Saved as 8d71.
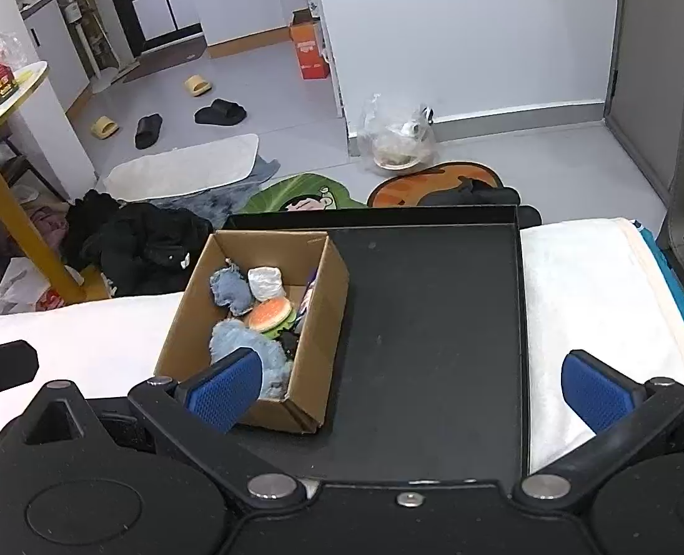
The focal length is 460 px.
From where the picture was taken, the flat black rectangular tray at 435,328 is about 0.52 meters away.
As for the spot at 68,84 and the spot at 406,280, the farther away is the spot at 68,84.
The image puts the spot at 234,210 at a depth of 1.47 meters.
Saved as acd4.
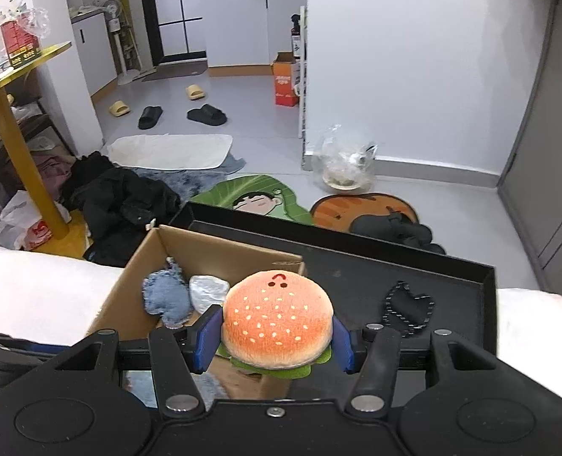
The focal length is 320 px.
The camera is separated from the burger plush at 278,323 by 0.12 meters.
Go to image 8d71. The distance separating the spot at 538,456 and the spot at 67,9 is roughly 3.21 meters.
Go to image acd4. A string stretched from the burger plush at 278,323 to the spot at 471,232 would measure 1.19 meters.
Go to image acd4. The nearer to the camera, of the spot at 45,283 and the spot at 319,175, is the spot at 45,283.
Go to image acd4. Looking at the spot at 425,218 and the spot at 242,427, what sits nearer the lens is the spot at 242,427.
